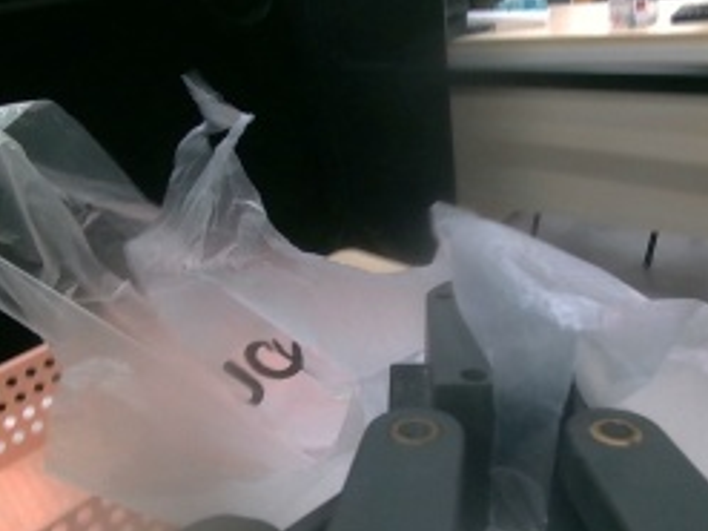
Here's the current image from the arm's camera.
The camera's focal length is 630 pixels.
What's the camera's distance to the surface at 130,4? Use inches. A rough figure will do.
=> I'd say 55 inches.
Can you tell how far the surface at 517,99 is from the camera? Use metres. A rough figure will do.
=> The depth is 1.69 metres.
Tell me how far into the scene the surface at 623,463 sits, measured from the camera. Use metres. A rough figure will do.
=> The depth is 0.06 metres.
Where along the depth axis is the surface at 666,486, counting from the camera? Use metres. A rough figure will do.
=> I'd estimate 0.06 metres.
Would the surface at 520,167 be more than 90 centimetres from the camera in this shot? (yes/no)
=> Yes
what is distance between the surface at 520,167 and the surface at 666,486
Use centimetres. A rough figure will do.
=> My estimate is 182 centimetres.
